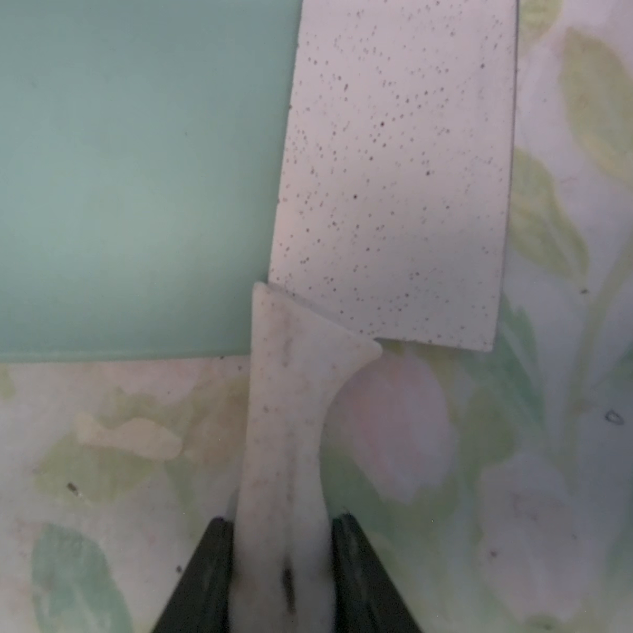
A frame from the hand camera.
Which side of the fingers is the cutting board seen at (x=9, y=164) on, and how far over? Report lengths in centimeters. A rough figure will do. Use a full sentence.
Centering the tool tip on the cutting board seen at (x=9, y=164) calls for a sideways translation of 7 cm to the left.
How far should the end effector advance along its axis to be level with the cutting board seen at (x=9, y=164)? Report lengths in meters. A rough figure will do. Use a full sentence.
The axial distance from the jaws to the cutting board seen at (x=9, y=164) is 0.04 m.
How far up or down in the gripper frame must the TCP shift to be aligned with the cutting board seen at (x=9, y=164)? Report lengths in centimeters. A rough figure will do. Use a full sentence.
The gripper's vertical error to the cutting board seen at (x=9, y=164), expressed in its own frame, is 8 cm up.
